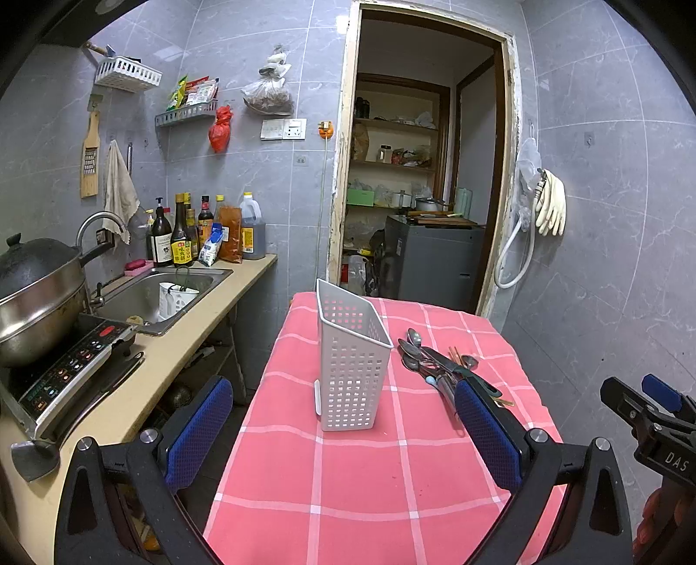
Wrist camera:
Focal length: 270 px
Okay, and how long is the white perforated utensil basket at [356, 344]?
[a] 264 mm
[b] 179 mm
[b] 179 mm
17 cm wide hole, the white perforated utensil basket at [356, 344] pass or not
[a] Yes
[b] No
[a] Yes
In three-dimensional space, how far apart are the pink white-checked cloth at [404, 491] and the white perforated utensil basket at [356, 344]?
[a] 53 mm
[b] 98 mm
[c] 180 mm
[c] 180 mm
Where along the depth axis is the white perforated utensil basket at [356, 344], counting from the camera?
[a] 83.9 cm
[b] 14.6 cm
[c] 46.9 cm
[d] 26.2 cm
[d] 26.2 cm
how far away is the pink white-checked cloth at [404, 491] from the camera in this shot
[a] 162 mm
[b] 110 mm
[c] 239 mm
[c] 239 mm
